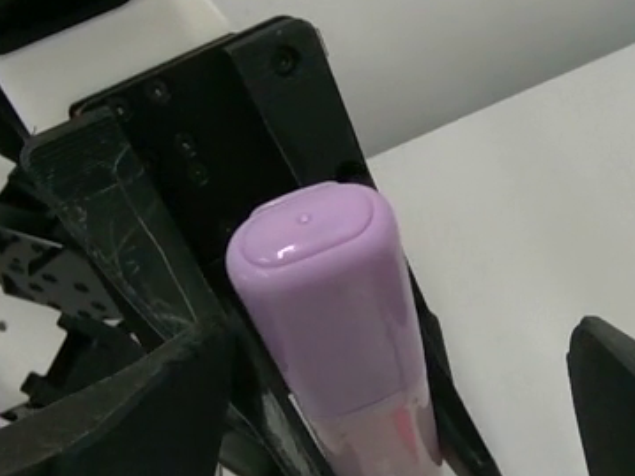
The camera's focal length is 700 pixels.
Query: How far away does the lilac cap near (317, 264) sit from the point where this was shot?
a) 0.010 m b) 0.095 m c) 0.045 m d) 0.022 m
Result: b
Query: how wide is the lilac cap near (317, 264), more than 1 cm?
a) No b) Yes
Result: b
